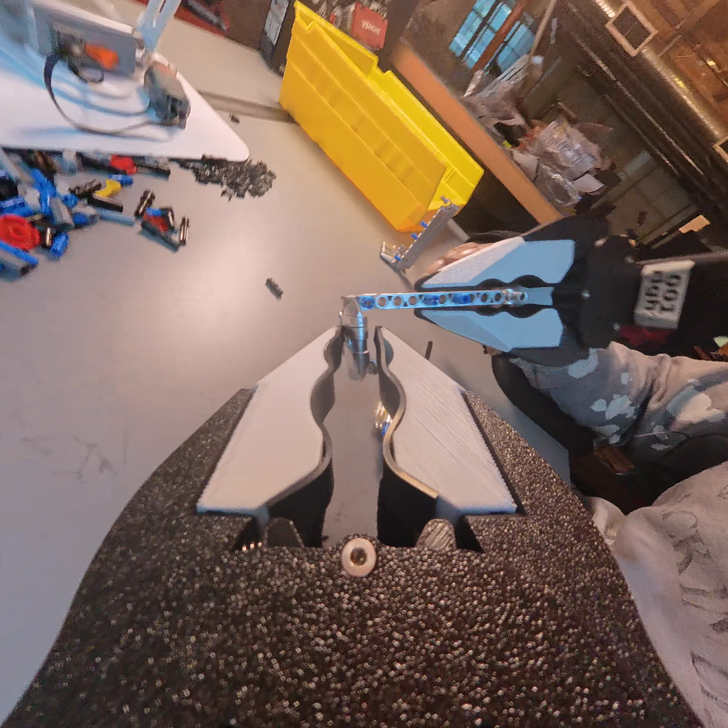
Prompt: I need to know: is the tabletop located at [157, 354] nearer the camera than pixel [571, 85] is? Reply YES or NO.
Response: YES

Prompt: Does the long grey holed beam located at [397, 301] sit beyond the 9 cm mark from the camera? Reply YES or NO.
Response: YES

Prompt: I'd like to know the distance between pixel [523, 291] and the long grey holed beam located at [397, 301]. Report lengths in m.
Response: 0.104 m

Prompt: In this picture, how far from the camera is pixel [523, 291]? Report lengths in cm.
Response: 20.3 cm

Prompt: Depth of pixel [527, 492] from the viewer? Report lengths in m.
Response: 0.067 m

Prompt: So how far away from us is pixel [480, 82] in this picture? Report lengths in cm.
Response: 63.7 cm

